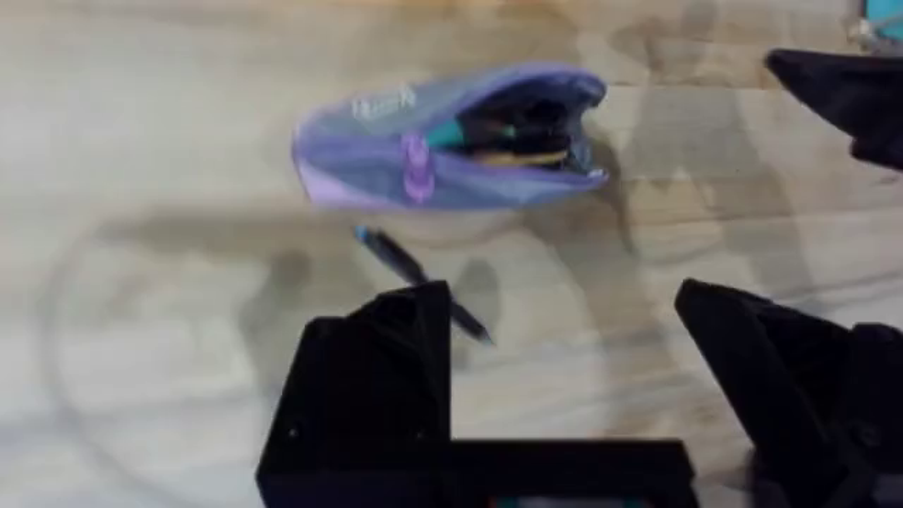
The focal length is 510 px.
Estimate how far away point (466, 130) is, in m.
0.384
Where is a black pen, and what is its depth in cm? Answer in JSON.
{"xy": [374, 239], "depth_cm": 38.9}
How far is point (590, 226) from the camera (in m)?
0.469
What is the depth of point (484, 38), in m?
0.434
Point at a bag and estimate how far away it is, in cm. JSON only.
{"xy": [368, 164], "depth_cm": 32.0}
